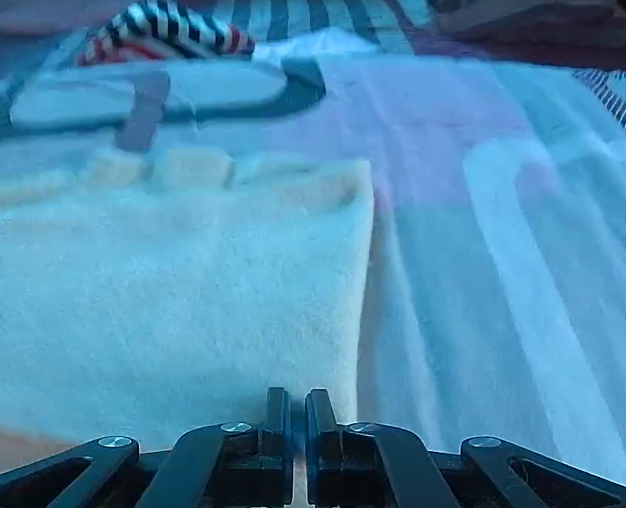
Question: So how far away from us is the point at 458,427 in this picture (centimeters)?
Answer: The camera is 16.7cm from the point at 458,427.

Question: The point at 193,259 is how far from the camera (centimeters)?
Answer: 22.6cm or so.

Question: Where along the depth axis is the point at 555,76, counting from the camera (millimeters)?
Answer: Approximately 385mm.

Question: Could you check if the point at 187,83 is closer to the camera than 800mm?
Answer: Yep.

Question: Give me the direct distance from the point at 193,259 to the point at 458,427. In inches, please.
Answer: Close to 4.9in.

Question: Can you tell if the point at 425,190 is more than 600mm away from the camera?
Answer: Nope.

